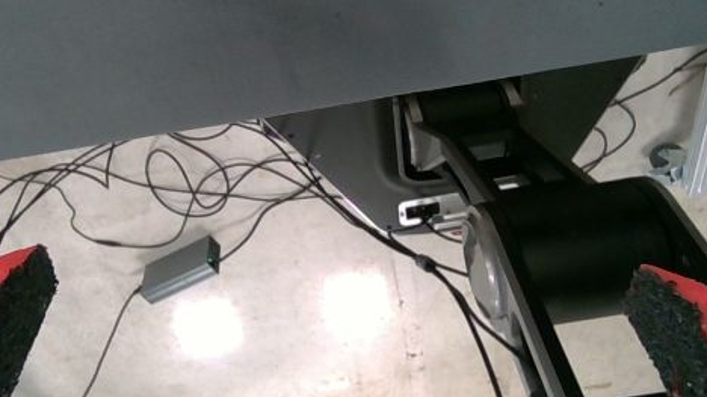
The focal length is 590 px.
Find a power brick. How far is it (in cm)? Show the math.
Location: (179, 269)
Endpoints: (139, 289), (219, 251)
Size in the image = √((219 - 139)² + (289 - 251)²) = 89 px
Physical size ≈ 24.3 cm
Distance from the camera = focal length × physical size / size in the image = 590 × 24.3 / 89 = 161.1 cm
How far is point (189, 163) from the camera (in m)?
1.43
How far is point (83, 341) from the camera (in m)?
1.81
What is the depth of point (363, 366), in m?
1.91
